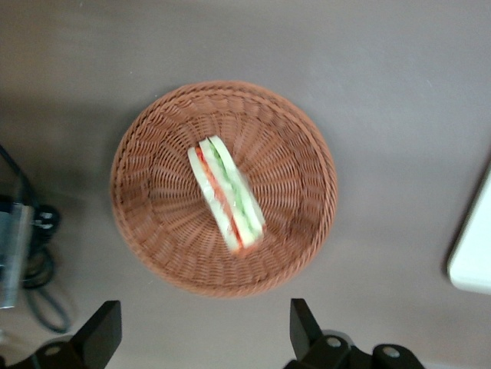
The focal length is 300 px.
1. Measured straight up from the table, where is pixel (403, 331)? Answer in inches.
around 0.0 in
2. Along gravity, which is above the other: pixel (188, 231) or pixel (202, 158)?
pixel (202, 158)
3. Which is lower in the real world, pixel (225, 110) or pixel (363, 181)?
pixel (363, 181)
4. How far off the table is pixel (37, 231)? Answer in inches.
around 1.4 in
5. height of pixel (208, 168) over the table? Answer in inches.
around 2.2 in
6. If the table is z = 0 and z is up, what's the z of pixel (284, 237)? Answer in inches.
around 0.9 in
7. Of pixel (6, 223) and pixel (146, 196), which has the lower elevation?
pixel (146, 196)
